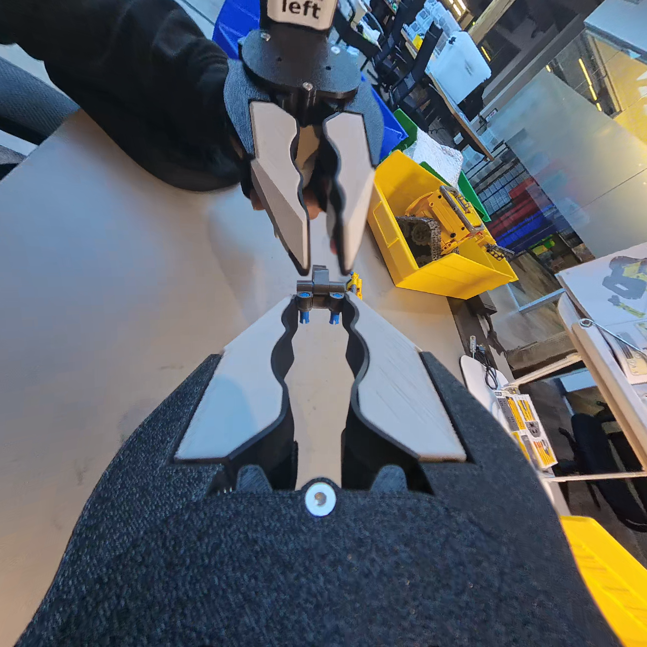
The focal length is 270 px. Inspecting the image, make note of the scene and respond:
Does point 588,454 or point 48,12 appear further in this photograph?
point 588,454

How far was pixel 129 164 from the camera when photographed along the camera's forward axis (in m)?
0.25

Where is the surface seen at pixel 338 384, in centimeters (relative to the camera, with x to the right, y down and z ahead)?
(1.5, 6.3, 27.6)

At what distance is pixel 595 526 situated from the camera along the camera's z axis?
0.24 meters

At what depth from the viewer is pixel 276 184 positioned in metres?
0.14

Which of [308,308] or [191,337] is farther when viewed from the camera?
[191,337]

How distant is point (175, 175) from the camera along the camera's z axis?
0.26 metres

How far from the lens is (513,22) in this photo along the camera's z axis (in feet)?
15.75

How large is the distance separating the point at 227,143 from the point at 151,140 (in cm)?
7.2

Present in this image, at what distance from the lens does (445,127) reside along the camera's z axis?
131.47 inches

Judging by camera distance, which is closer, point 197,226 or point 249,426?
point 249,426

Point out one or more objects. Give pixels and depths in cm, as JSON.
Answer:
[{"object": "yellow tracked toy vehicle", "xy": [437, 220], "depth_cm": 46.1}, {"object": "yellow bin", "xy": [451, 276], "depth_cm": 45.0}, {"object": "black sleeve", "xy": [140, 98], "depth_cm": 23.8}, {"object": "blue bin", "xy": [231, 24], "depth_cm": 38.5}, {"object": "grey table", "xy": [105, 280], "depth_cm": 19.3}]

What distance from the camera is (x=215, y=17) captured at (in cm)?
208.7

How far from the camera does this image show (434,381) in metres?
0.08

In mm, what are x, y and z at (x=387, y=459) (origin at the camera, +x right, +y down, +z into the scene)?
(16, 34, 68)

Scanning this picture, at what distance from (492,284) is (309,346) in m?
0.45

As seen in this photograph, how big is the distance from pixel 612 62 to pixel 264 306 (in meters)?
6.34

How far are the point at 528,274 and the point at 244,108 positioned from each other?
5.68 meters
